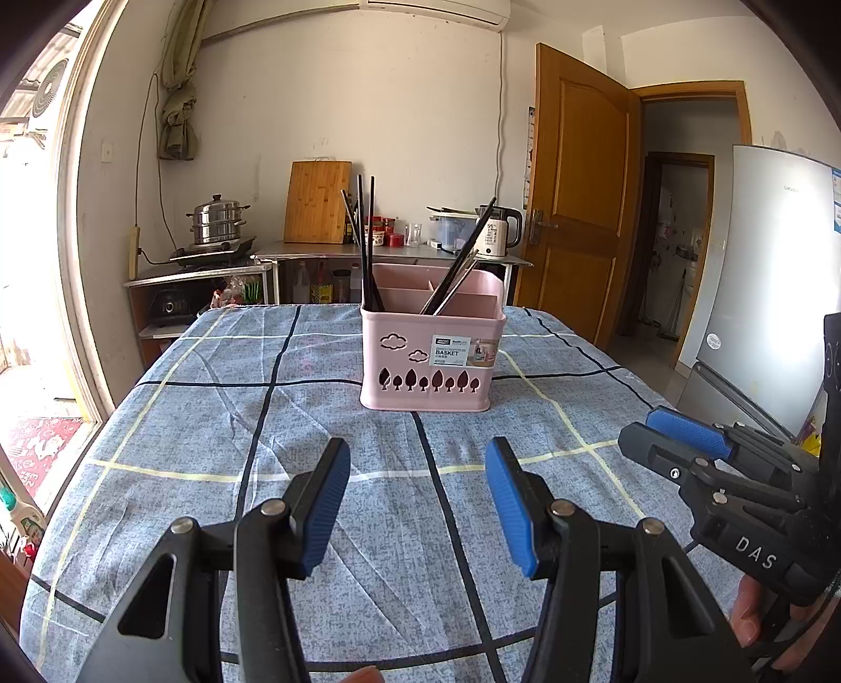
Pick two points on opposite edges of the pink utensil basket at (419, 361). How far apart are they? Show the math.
True span ≈ 13.6 cm
Opposite edges: (362, 335), (498, 342)
Span in pixels = √((498 − 362)² + (342 − 335)²) = 136 px
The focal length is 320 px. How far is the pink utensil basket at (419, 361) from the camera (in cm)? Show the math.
Depth = focal length × true span / span in pixels = 320 × 13.6 / 136 = 32.0 cm
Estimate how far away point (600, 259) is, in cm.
154.2
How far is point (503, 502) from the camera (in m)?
0.09
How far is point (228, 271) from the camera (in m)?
1.06
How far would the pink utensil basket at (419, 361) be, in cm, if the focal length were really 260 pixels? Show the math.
Depth = focal length × true span / span in pixels = 260 × 13.6 / 136 = 26.0 cm
